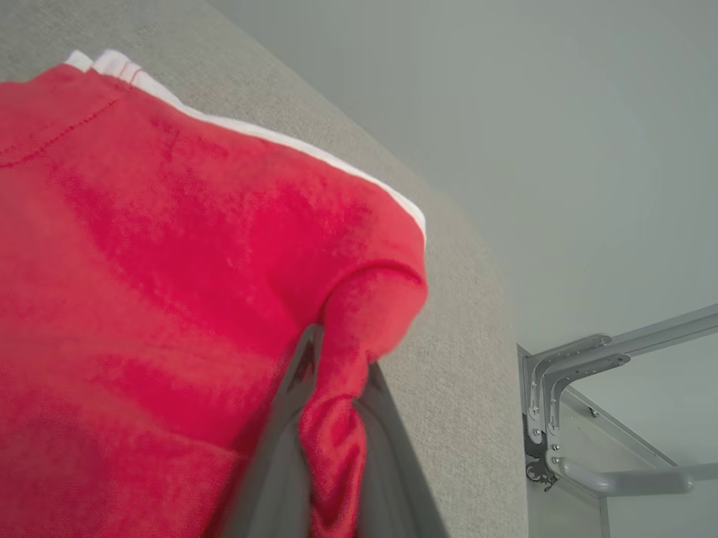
Estimate the distance that separates the point at (x=692, y=18) and the point at (x=651, y=308). In inches, please. Number only.
19.1

Report the depth value at the point at (x=570, y=143). In inches, please. Number only.
22.1

From the camera's viewpoint, is the point at (x=440, y=74) closer in than the point at (x=651, y=308)?
yes

Say the depth of the point at (x=382, y=63). In inches, please. Number only.
21.3

What's the range from the camera to the point at (x=692, y=18) (inches)? Number only.
17.4

